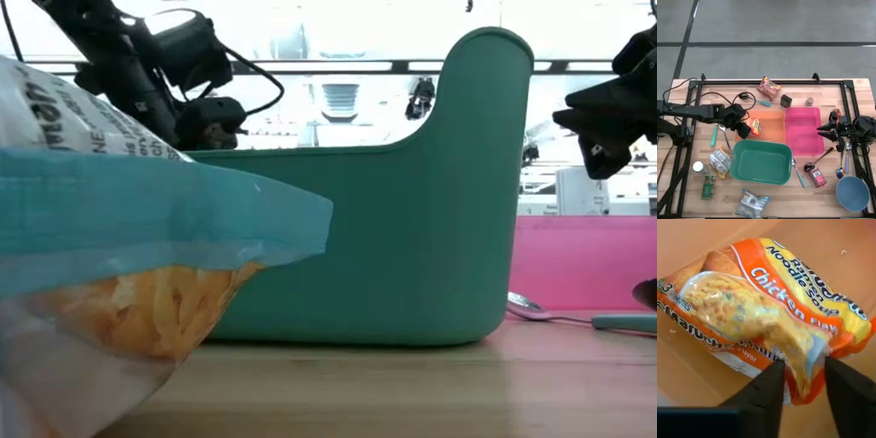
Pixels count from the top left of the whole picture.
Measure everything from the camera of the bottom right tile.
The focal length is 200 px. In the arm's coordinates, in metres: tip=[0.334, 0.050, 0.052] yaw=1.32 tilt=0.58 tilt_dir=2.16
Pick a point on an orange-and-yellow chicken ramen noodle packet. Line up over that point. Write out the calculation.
Orange-and-yellow chicken ramen noodle packet: pixel (767, 310)
Going straight down, the gripper lands at: (805, 364)
Gap right in the image: about -0.024 m
Gap up in the image: about 0.028 m
Image right, in the arm's axes = (cos(yaw), sin(yaw)) = (cos(1.32), sin(1.32)) = (0.248, 0.969)
Image up, in the arm's axes = (-sin(yaw), cos(yaw)) = (-0.969, 0.248)
Move = gap right * image right + gap up * image up = -0.024 * (0.248, 0.969) + 0.028 * (-0.969, 0.248) = (-0.033, -0.016) m
Goal = tip + move = (0.334, 0.050) + (-0.033, -0.016) = (0.301, 0.034) m
Distance to move = sqrt((-0.033)^2 + (-0.016)^2) = 0.037 m
Lined up already (within 0.02 m)? 0.037 >= 0.02, so no
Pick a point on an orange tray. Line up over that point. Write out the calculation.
Orange tray: pixel (663, 255)
Going straight down, the gripper lands at: (805, 364)
Gap right in the image: about -0.083 m
Gap up in the image: about 0.078 m
Image right, in the arm's axes = (cos(yaw), sin(yaw)) = (cos(1.32), sin(1.32)) = (0.248, 0.969)
Image up, in the arm's axes = (-sin(yaw), cos(yaw)) = (-0.969, 0.248)
Move = gap right * image right + gap up * image up = -0.083 * (0.248, 0.969) + 0.078 * (-0.969, 0.248) = (-0.096, -0.061) m
Goal = tip + move = (0.334, 0.050) + (-0.096, -0.061) = (0.238, -0.011) m
Distance to move = sqrt((-0.096)^2 + (-0.061)^2) = 0.114 m
Lined up already (within 0.02 m)? 0.114 >= 0.02, so no
